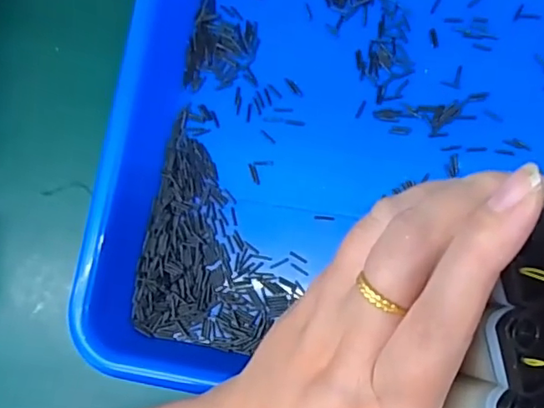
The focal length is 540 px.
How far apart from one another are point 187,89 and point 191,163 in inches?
1.58

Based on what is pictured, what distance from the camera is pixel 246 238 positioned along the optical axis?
0.922 ft

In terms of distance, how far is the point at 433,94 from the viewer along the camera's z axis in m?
0.271

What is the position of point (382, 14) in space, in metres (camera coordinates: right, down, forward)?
(0.059, -0.096, 0.289)

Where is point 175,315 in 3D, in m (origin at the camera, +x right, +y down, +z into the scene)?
(-0.046, 0.057, 0.281)

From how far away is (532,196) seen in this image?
0.118 metres

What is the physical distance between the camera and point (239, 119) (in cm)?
29.6

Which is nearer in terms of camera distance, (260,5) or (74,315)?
(74,315)

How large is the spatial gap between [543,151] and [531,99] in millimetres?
27

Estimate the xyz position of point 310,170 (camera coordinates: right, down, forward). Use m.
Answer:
(0.021, -0.016, 0.280)

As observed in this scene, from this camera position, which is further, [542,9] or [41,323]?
[41,323]

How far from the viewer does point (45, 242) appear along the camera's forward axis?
1.065ft

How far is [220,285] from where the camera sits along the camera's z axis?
0.280 meters

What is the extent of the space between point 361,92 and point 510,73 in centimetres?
7.5

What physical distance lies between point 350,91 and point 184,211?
0.104 metres

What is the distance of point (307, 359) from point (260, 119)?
158mm

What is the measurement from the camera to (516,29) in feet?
0.873

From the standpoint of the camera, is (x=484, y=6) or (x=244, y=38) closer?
(x=484, y=6)

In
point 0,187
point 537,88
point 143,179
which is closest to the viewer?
point 537,88

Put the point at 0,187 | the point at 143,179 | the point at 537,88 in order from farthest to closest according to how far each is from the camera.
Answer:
the point at 0,187 → the point at 143,179 → the point at 537,88

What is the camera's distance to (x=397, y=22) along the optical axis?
0.285m

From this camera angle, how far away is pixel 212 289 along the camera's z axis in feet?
0.919

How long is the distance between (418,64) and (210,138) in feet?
0.370
